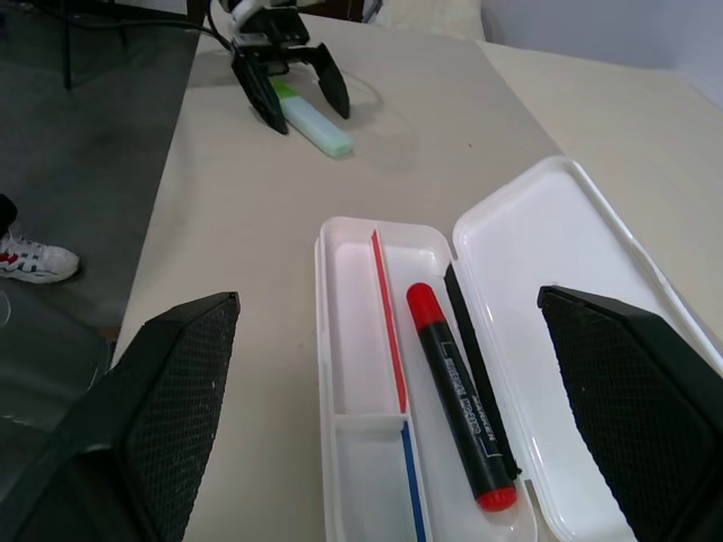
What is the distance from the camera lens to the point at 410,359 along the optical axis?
0.248 metres

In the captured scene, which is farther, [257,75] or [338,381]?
[257,75]

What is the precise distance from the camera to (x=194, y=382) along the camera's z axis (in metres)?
0.075

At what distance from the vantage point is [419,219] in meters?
0.340

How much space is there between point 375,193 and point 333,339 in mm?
147

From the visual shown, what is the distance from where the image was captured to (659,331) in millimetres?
71

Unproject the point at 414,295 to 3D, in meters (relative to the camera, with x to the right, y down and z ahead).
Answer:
(0.035, 0.015, 0.265)

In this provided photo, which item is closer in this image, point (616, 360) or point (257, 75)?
point (616, 360)

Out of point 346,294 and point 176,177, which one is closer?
point 346,294

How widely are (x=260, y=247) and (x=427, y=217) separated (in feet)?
0.430

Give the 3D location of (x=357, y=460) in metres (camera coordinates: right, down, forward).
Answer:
(0.001, 0.088, 0.204)

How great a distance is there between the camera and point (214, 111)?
388mm

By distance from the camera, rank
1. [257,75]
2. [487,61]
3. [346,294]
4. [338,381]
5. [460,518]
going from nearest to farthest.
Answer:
[460,518]
[338,381]
[346,294]
[257,75]
[487,61]

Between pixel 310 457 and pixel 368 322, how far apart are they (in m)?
0.083

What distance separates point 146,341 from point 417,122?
41.2 centimetres

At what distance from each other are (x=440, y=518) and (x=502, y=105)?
0.450m

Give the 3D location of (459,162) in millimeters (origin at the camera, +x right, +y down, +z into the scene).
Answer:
(95, -98, 404)

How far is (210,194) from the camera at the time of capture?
0.318 m

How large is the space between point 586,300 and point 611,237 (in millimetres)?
161

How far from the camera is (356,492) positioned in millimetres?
195

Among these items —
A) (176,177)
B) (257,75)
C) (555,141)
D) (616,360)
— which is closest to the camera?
(616,360)

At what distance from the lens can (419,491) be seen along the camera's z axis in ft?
0.634

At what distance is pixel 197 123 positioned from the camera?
372 mm
